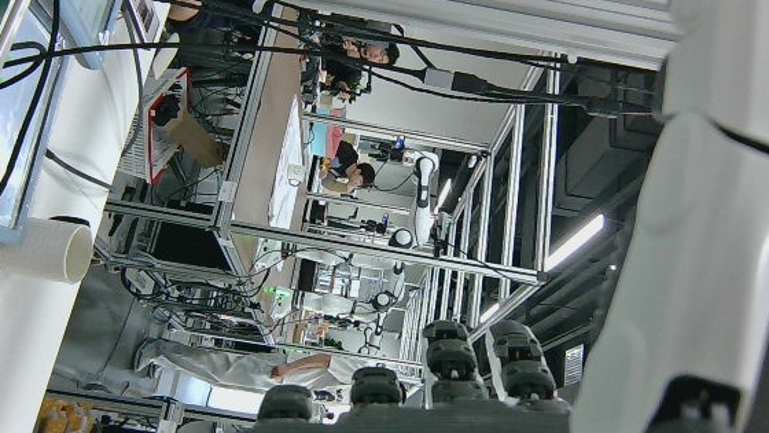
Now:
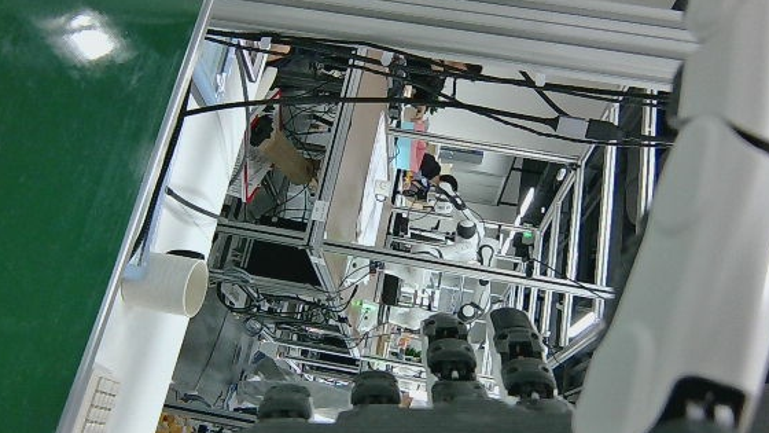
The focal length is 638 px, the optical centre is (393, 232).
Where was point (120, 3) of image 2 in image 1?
out of view
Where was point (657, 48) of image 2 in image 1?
[515, 4]
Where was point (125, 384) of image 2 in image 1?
[2, 355]
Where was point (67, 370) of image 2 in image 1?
out of view
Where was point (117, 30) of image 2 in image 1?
out of view
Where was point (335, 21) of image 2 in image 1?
out of view
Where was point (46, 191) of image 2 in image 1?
out of view
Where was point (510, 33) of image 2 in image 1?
out of view
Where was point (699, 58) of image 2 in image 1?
on the gripper
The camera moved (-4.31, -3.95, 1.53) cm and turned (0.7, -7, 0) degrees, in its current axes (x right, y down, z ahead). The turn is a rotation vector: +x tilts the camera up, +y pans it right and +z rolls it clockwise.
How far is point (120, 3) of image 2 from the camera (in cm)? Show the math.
Match in image 1: out of view, so can't triangulate
Depth by eye: about 27.2 cm
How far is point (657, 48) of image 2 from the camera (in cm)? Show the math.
Match in image 1: (515, 4)
Lens distortion: small
Without the rotation = (515, 4) rotated by (-0.7, 7, 0) degrees = (597, 6)
Parallax in x = 597 - 657 = -60 px
Pixels from centre = 597 - 393 = 204 px
Depth = (focal length * move right - pixels from centre * move ahead) / parallax = (638 * (-4.31) - 204 * 1.53) / (-60) = (-2749.78 - 312.12) / (-60) = -3061.9 / (-60) = 51.0 cm
